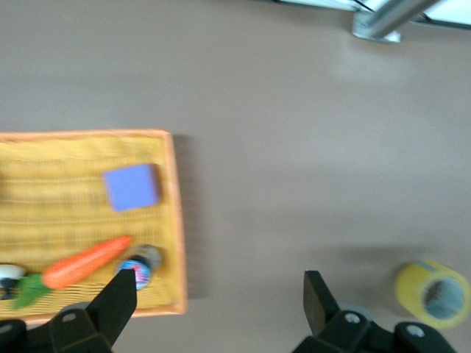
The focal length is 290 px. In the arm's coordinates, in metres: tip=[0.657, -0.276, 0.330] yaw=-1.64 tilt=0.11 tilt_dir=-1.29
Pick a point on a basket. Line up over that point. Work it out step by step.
Basket: at (56, 212)
Spot straight below the gripper: (212, 206)
Offset right in the image ≈ -0.258 m
Offset up in the image ≈ -0.003 m
Image right, in the arm's axes = (cos(yaw), sin(yaw)) = (cos(-1.64), sin(-1.64)) = (-0.069, -0.998)
Image up, in the arm's axes = (-sin(yaw), cos(yaw)) = (0.998, -0.069)
Move = offset right × image right + offset up × image up = -0.258 × (-0.069, -0.998) + (-0.003) × (0.998, -0.069) = (0.015, 0.258) m
Target = tip + move = (0.657, -0.276) + (0.015, 0.258) = (0.672, -0.018) m
Length of the move = √(0.015² + 0.258²) = 0.258 m
Lined up already (within 0.02 m)? 0.258 ≥ 0.02, so no
